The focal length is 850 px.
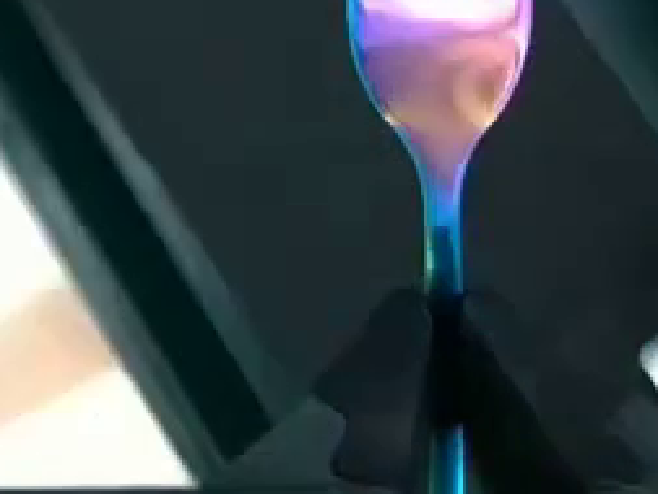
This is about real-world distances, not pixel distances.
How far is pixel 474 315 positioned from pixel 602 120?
16.0cm

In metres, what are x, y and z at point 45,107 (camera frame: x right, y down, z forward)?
(-0.077, -0.038, 0.231)

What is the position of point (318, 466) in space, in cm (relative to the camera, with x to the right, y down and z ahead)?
(-0.1, 1.6, 6.4)

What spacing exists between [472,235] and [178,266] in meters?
0.082

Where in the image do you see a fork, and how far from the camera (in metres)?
(443,16), 0.107 metres

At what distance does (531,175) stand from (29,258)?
0.142 meters

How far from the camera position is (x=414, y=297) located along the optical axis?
10.3cm

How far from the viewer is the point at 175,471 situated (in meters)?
0.241

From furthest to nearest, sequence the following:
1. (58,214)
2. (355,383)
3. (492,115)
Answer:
(58,214)
(492,115)
(355,383)

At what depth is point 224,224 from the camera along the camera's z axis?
0.237 meters

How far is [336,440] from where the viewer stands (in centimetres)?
6.8

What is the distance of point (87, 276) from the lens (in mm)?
225

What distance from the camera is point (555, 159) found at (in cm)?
23.6

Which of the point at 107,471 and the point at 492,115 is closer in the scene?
the point at 492,115

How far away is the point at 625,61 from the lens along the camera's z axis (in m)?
0.236

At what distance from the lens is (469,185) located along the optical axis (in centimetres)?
23.6

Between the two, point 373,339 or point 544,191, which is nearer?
point 373,339

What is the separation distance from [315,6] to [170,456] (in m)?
0.132
